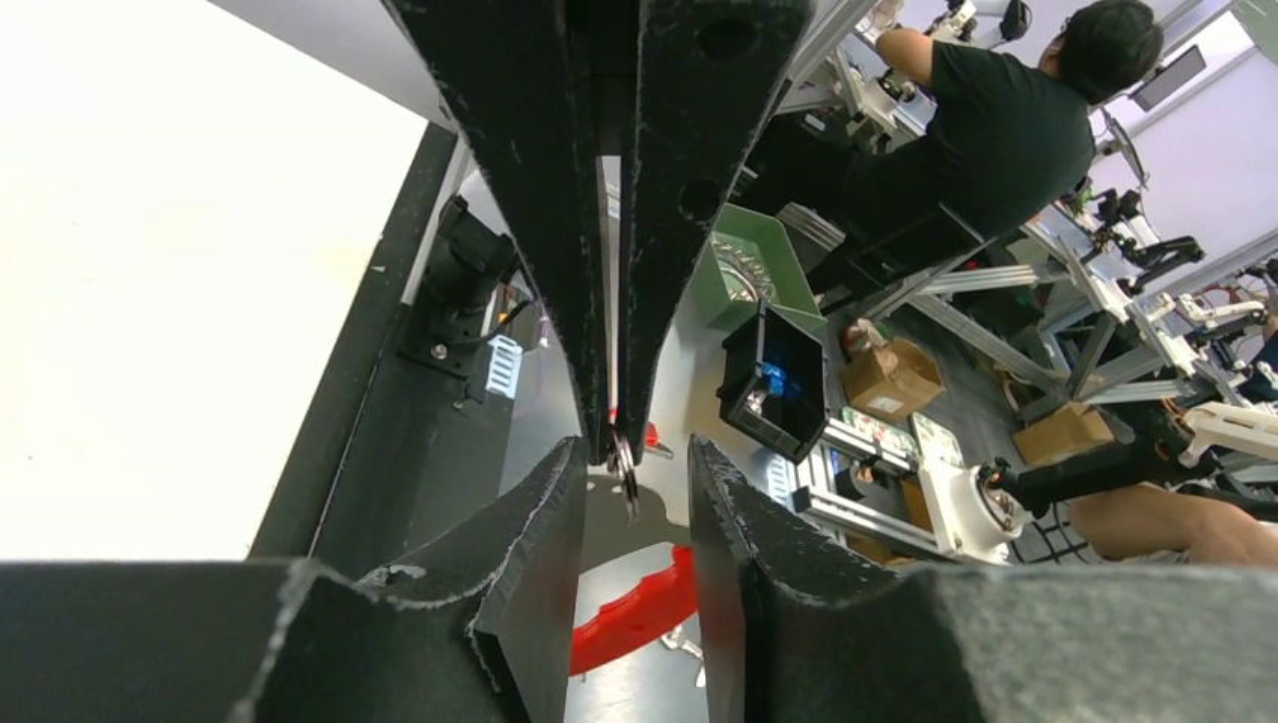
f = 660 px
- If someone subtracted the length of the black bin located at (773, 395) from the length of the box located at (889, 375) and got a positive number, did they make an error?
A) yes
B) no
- B)
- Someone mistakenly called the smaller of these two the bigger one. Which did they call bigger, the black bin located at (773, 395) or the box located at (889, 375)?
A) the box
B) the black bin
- B)
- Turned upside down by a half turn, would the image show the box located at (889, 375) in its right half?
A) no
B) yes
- A)
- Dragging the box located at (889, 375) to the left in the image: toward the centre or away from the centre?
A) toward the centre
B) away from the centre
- A)
